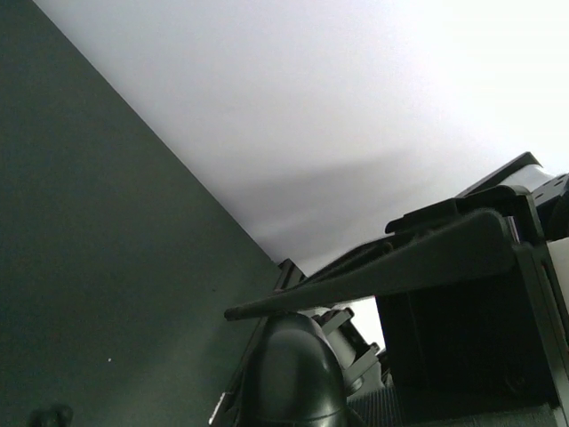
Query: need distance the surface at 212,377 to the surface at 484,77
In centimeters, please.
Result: 57.5
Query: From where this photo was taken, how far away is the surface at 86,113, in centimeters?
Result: 57.0
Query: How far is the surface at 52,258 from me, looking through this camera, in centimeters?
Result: 38.0
